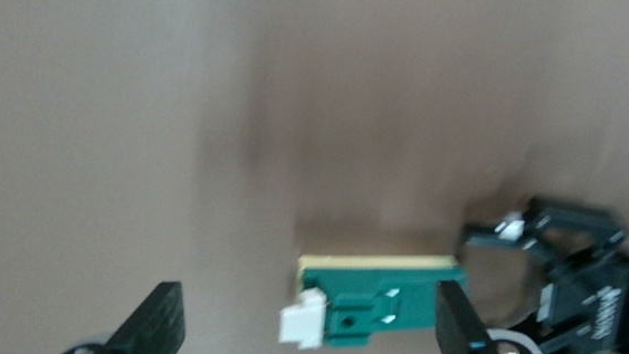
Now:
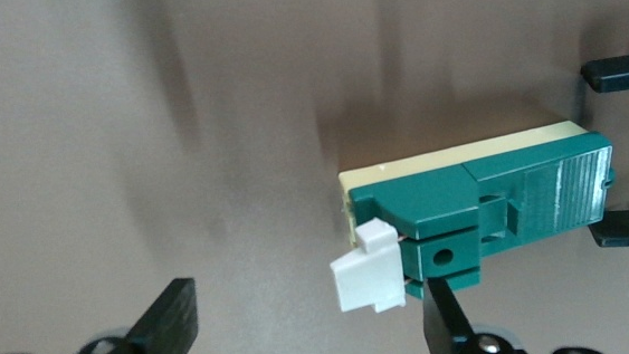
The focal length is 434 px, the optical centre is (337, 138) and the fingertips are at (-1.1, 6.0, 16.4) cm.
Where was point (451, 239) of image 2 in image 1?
[356, 313]
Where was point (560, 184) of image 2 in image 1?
[430, 294]
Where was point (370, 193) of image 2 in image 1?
[316, 272]
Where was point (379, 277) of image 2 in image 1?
[308, 325]
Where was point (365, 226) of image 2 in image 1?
[308, 291]
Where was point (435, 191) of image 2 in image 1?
[353, 280]
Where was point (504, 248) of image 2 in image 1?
[390, 328]
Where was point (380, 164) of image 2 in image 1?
[327, 255]
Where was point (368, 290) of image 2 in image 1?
[299, 332]
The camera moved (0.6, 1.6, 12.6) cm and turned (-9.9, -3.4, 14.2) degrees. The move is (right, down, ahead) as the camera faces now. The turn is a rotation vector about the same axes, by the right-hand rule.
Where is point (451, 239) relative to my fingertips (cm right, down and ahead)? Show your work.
In image 1: (356, 313)
Lens distortion: small
With the camera's turn undone = (356, 313) rotated by (9.9, 3.4, -14.2) degrees = (412, 220)
Disparity in x = 412 - 451 = -39 px
Pixels from centre = 412 - 337 = 75 px
Depth = (focal length · move right - pixels from centre · move ahead) / disparity = (434 · 0.6 - 75 · 12.6) / (-39) = (260.4 - 945) / (-39) = -684.6 / (-39) = 17.6 cm
Right of the camera = (x - centre x) · depth / focal length = (451 - 337) · 17.6 / 434 = 4.6 cm
Down from the camera = (y - centre y) · depth / focal length = (239 - 138) · 17.6 / 434 = 4.1 cm
Offset = (right, down, depth) - fingertips = (4.6, 4.1, 17.6) - (-1.1, 6.0, 16.4) = (5.7, -1.9, 1.2) cm
If I closed now, would that point be between the fingertips? no
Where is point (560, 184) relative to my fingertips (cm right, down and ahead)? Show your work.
In image 1: (430, 294)
Lens distortion: small
With the camera's turn undone = (430, 294) rotated by (9.9, 3.4, -14.2) degrees = (478, 187)
Disparity in x = 478 - 560 = -82 px
Pixels from centre = 478 - 337 = 141 px
Depth = (focal length · move right - pixels from centre · move ahead) / disparity = (434 · 0.6 - 141 · 12.6) / (-82) = (260.4 - 1776.6) / (-82) = -1516.2 / (-82) = 18.5 cm
Right of the camera = (x - centre x) · depth / focal length = (560 - 337) · 18.5 / 434 = 9.5 cm
Down from the camera = (y - centre y) · depth / focal length = (184 - 138) · 18.5 / 434 = 2.0 cm
Offset = (right, down, depth) - fingertips = (9.5, 2.0, 18.5) - (-1.1, 6.0, 16.4) = (10.6, -4.0, 2.1) cm
If I closed now, would that point be between the fingertips? no
